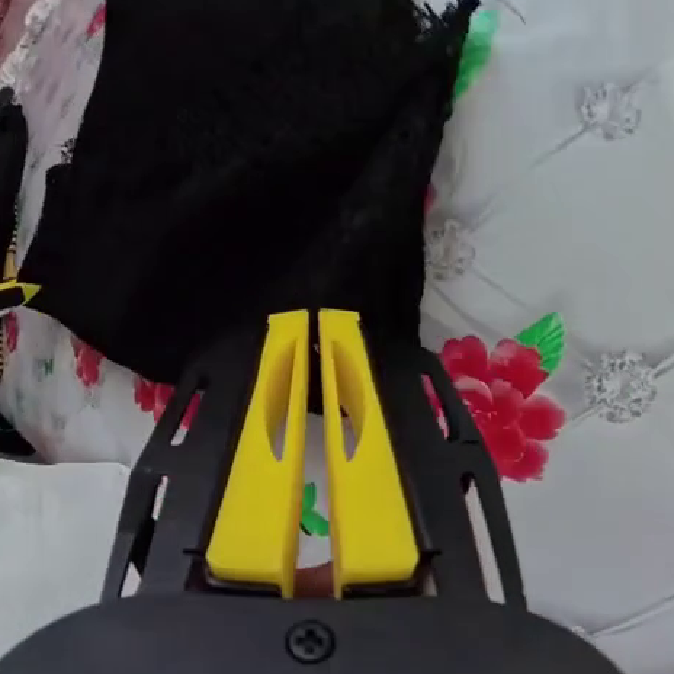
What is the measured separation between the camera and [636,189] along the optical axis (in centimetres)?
17.9

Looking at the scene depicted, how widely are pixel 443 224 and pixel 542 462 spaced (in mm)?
148

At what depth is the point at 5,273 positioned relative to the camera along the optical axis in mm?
632

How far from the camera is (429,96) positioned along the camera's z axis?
22.8cm

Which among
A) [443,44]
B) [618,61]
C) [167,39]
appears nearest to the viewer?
[618,61]

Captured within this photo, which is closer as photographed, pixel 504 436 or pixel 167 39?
pixel 504 436

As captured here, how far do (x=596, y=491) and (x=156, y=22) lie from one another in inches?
22.33

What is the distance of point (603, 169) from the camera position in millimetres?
188

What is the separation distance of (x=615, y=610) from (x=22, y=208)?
995mm

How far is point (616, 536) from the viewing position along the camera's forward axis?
0.18m

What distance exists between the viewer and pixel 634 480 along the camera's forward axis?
0.590ft

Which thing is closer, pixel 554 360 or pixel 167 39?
pixel 554 360

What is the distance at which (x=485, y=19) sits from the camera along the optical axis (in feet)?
0.70

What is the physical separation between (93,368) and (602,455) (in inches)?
20.38

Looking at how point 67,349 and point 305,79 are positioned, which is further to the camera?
point 67,349

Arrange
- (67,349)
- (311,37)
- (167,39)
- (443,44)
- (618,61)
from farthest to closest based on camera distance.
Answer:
1. (67,349)
2. (167,39)
3. (311,37)
4. (443,44)
5. (618,61)

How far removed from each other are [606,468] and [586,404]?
1.46 inches

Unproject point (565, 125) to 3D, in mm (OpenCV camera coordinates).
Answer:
(133, -119, 196)

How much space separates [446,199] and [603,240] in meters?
0.09

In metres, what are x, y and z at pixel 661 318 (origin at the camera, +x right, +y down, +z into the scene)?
(0.169, -0.009, 0.175)

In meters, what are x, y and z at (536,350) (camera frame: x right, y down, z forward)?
(0.110, 0.008, 0.211)

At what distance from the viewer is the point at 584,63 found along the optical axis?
186 mm

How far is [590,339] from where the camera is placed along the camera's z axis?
19.5 centimetres
